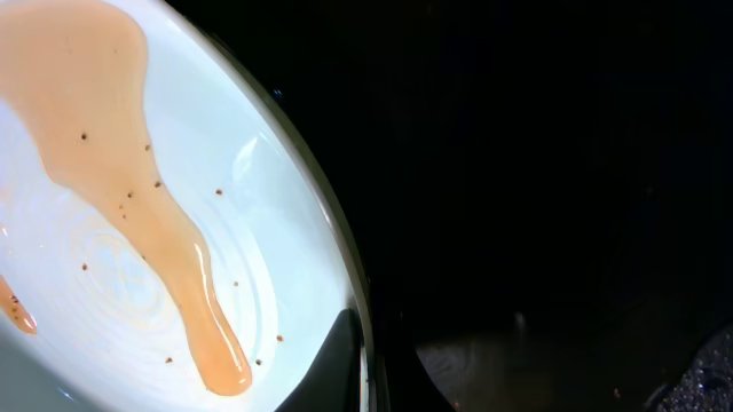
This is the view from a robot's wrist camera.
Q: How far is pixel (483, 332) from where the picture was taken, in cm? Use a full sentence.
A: In camera coordinates, pixel (483, 332) has a depth of 9.0 cm.
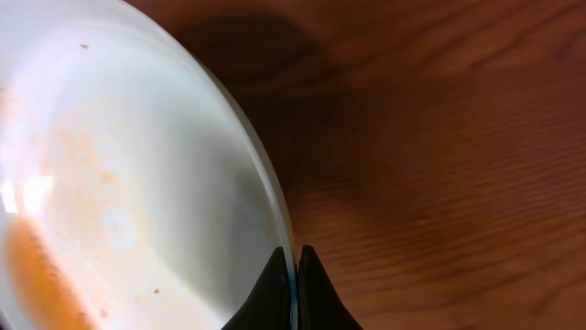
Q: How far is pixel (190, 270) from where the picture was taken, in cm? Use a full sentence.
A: In camera coordinates, pixel (190, 270) has a depth of 12.6 cm.
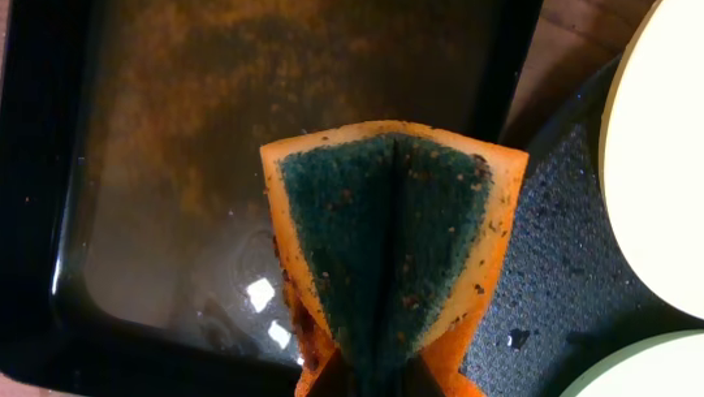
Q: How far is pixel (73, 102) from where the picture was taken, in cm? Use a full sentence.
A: In camera coordinates, pixel (73, 102) has a depth of 19.3 cm.
